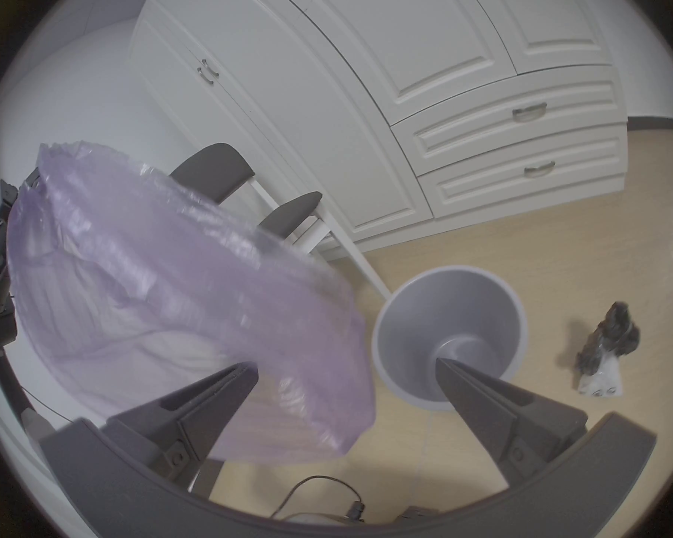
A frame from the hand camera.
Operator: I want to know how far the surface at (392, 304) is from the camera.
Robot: Roughly 336 millimeters
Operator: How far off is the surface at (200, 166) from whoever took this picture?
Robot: Roughly 542 millimeters
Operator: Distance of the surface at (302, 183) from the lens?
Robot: Roughly 750 millimeters
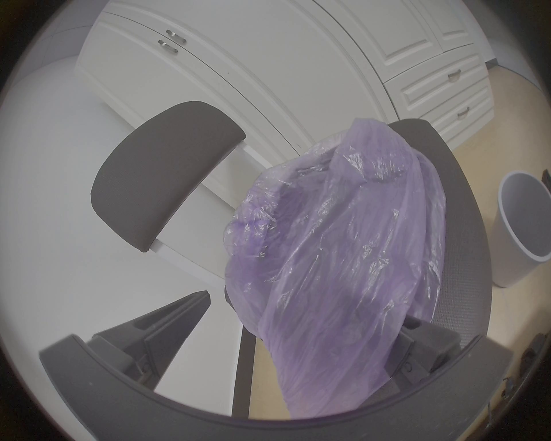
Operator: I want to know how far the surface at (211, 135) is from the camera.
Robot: Roughly 312 millimeters
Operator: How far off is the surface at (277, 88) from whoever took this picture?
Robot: Roughly 374 millimeters
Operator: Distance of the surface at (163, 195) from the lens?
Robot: Roughly 241 millimeters
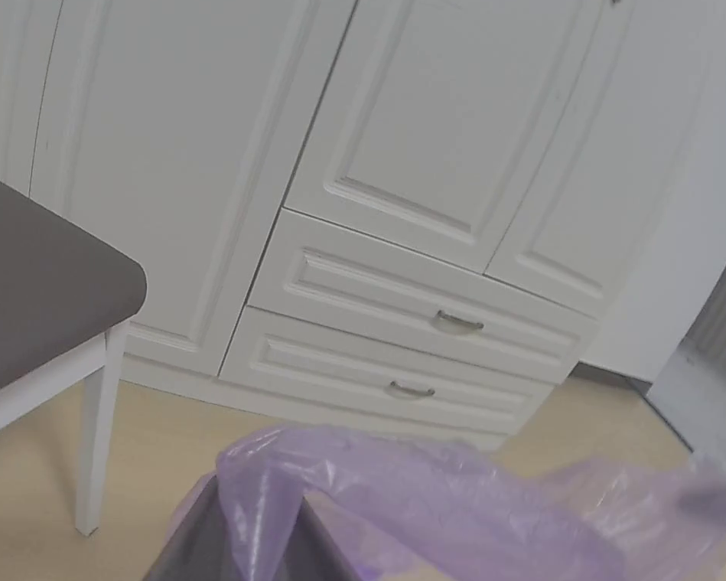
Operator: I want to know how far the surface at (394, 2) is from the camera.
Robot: Roughly 494 millimeters
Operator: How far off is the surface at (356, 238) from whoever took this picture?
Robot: Roughly 651 millimeters
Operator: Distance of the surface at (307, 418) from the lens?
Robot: Roughly 848 millimeters
